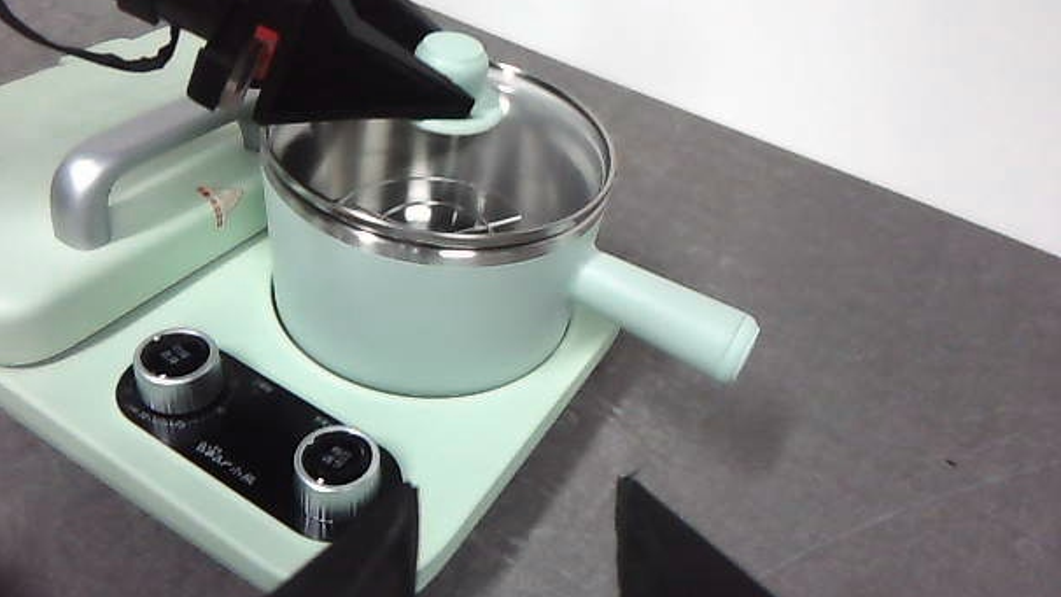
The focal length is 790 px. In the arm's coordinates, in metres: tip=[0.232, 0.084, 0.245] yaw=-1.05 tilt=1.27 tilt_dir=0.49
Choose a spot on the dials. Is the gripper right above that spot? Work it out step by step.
Dials: at (338, 475)
Spot straight below the gripper: below the picture
Gap right in the picture ≈ -0.052 m
Gap up in the picture ≈ 0.121 m
Picture right, in the arm's axes = (cos(yaw), sin(yaw)) = (cos(-1.05), sin(-1.05)) = (0.498, -0.867)
Picture up, in the arm's axes = (-sin(yaw), cos(yaw)) = (0.867, 0.498)
Move = gap right × picture right + gap up × picture up = -0.052 × (0.498, -0.867) + 0.121 × (0.867, 0.498) = (0.079, 0.105) m
Goal = tip + move = (0.232, 0.084) + (0.079, 0.105) = (0.311, 0.189) m
Distance to move = √(0.079² + 0.105²) = 0.131 m
Lined up (within 0.02 m)? 0.131 ≥ 0.02, so no
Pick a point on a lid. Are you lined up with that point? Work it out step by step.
Lid: at (454, 60)
Spot straight below the gripper: below the picture
Gap right in the picture ≈ -0.024 m
Gap up in the picture ≈ 0.238 m
Picture right, in the arm's axes = (cos(yaw), sin(yaw)) = (cos(-1.05), sin(-1.05)) = (0.498, -0.867)
Picture up, in the arm's axes = (-sin(yaw), cos(yaw)) = (0.867, 0.498)
Move = gap right × picture right + gap up × picture up = -0.024 × (0.498, -0.867) + 0.238 × (0.867, 0.498) = (0.194, 0.139) m
Goal = tip + move = (0.232, 0.084) + (0.194, 0.139) = (0.426, 0.223) m
Distance to move = √(0.194² + 0.139²) = 0.239 m
Lined up (within 0.02 m)? 0.239 ≥ 0.02, so no
